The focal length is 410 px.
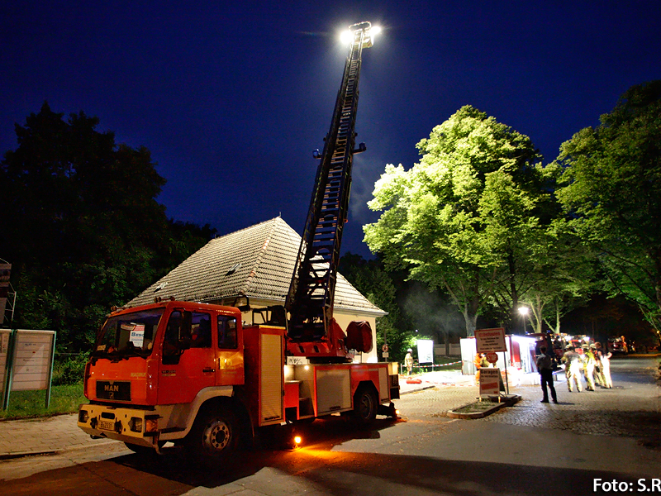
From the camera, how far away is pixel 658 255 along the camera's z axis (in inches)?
771

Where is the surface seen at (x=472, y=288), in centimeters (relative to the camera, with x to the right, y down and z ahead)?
(868, 246, 2504)

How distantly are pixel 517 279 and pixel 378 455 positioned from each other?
22514mm

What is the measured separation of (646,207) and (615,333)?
161ft

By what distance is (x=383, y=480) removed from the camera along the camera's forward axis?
562 centimetres

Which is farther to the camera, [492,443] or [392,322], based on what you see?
[392,322]

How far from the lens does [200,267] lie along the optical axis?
1927cm

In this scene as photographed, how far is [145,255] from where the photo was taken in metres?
23.4

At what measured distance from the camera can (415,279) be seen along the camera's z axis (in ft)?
83.2

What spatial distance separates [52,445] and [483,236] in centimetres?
1865

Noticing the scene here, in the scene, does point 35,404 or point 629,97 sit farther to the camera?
point 629,97

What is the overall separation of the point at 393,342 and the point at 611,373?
13.5 m

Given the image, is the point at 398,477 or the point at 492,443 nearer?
the point at 398,477

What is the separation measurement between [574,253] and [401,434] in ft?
60.2

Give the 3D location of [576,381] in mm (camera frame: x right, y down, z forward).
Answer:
(9827, 5340, 16354)

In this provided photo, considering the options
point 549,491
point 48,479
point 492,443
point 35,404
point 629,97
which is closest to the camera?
point 549,491

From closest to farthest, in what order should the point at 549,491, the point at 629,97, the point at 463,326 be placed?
the point at 549,491, the point at 629,97, the point at 463,326

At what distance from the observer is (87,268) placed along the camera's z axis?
2140cm

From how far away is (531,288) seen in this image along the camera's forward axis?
91.9 ft

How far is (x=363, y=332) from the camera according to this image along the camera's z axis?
986 centimetres

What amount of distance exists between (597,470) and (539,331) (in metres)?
26.9

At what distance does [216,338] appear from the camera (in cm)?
687

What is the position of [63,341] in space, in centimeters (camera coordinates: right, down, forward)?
(-1322, 464, 2011)
